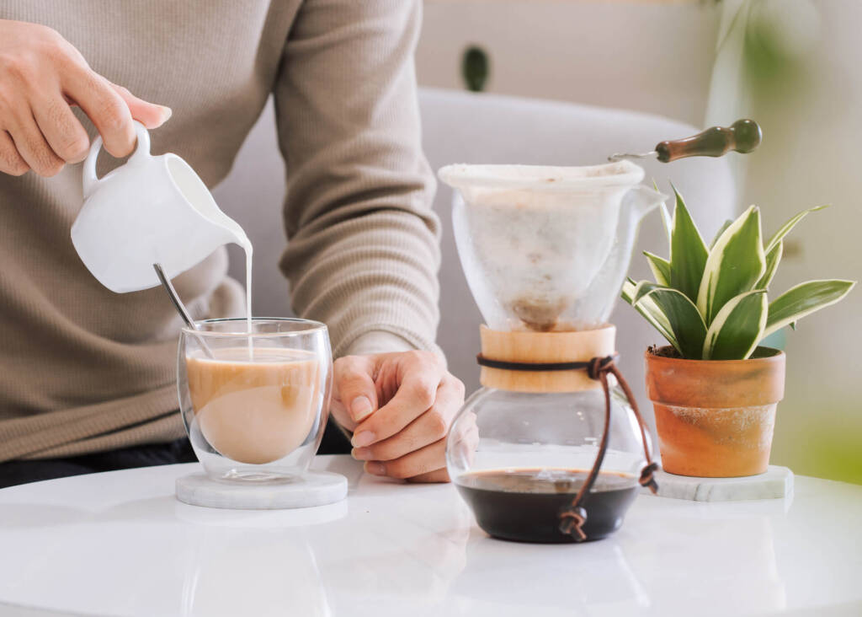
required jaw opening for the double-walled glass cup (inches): 3.5
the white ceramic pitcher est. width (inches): 3.8
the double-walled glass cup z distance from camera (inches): 34.6
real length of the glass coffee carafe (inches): 7.8
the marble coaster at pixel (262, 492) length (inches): 4.0
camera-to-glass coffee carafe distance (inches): 31.5
